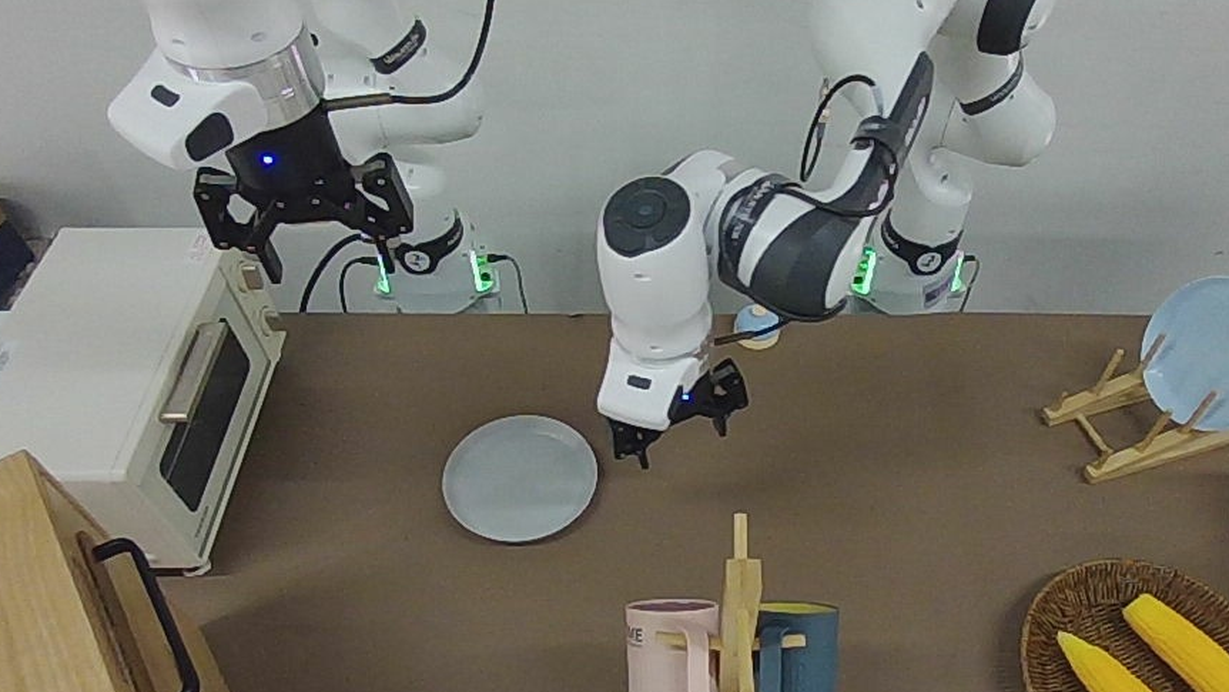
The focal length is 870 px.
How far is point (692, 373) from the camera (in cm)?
78.4
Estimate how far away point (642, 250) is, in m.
0.66
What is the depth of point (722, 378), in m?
0.89
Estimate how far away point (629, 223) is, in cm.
66.2
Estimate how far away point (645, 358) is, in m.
0.76
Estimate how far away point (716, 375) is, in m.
0.89
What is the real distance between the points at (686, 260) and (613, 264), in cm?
5.6
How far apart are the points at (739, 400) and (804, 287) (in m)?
0.24
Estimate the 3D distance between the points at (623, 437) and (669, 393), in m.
0.14
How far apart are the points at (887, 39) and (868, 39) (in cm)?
1.5
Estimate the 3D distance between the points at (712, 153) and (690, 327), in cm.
14.8
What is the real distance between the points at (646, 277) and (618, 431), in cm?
23.1
